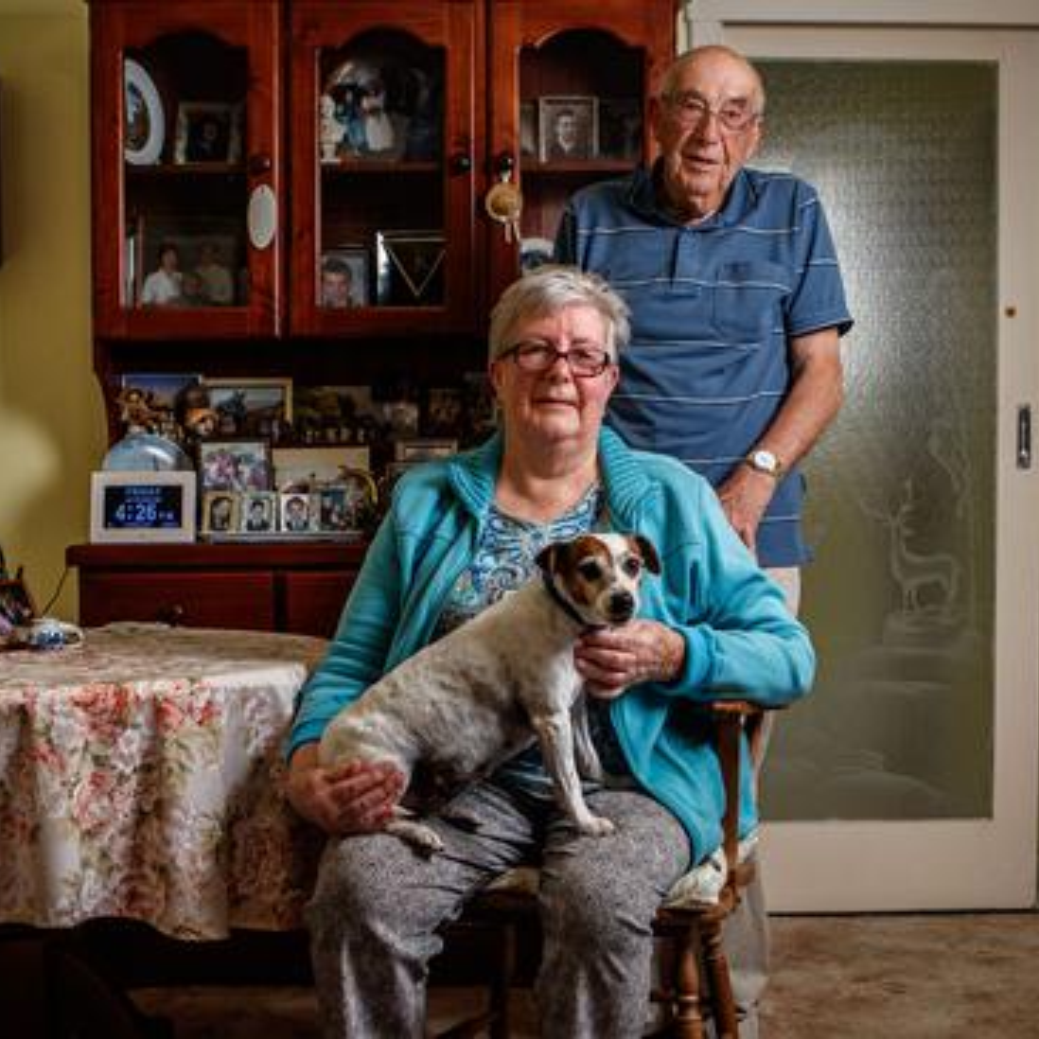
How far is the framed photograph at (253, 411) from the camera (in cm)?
304.9
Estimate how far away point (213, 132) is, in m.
2.91
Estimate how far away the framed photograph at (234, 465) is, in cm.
298.6
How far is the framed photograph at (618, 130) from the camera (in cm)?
291.2
